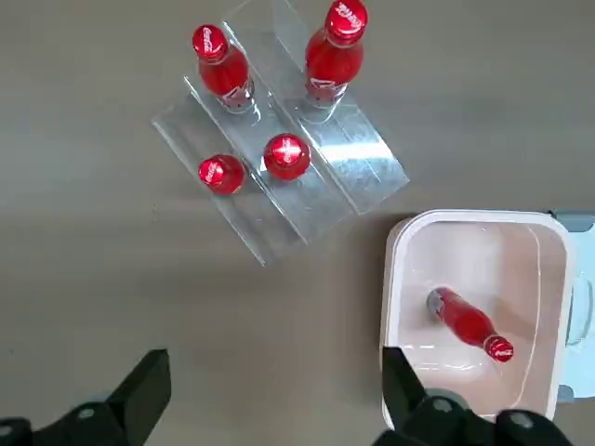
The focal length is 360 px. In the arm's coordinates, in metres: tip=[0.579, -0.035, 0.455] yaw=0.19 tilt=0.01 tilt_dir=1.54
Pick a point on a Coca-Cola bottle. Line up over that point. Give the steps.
Coca-Cola bottle: at (469, 323)
Going straight down, the gripper lands at: (293, 229)
Offset right in the image: about 0.242 m
Offset up in the image: about -0.120 m
Image right, in the arm's axes = (cos(yaw), sin(yaw)) = (cos(0.19), sin(0.19)) = (0.982, 0.189)
Image up, in the arm's axes = (-sin(yaw), cos(yaw)) = (-0.189, 0.982)
Move = offset right * image right + offset up * image up = 0.242 * (0.982, 0.189) + (-0.120) * (-0.189, 0.982) = (0.260, -0.072) m
Goal = tip + move = (0.579, -0.035) + (0.260, -0.072) = (0.839, -0.107) m
Distance to move = sqrt(0.260^2 + (-0.072)^2) = 0.270 m
Lined up before moving (within 0.02 m)? 0.270 >= 0.02, so no
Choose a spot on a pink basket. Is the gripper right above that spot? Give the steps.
Pink basket: at (399, 279)
Going straight down, the gripper lands at: (293, 229)
Offset right in the image: about 0.137 m
Offset up in the image: about -0.050 m
Image right, in the arm's axes = (cos(yaw), sin(yaw)) = (cos(0.19), sin(0.19)) = (0.982, 0.189)
Image up, in the arm's axes = (-sin(yaw), cos(yaw)) = (-0.189, 0.982)
Move = offset right * image right + offset up * image up = 0.137 * (0.982, 0.189) + (-0.050) * (-0.189, 0.982) = (0.144, -0.023) m
Goal = tip + move = (0.579, -0.035) + (0.144, -0.023) = (0.723, -0.058) m
Distance to move = sqrt(0.144^2 + (-0.023)^2) = 0.146 m
Lined up (within 0.02 m)? 0.146 >= 0.02, so no
